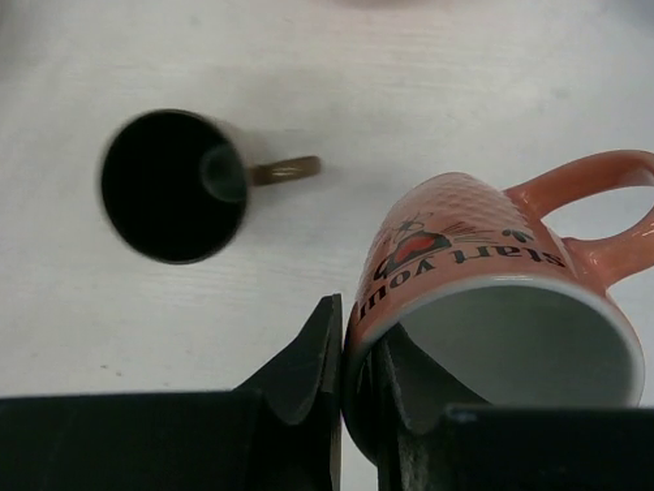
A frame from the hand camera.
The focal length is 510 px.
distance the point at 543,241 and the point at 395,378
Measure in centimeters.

5.4

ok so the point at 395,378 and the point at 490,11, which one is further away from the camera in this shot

point at 490,11

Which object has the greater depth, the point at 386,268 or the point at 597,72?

point at 597,72

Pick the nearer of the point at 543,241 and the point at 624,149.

point at 543,241

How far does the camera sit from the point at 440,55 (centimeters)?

27.5

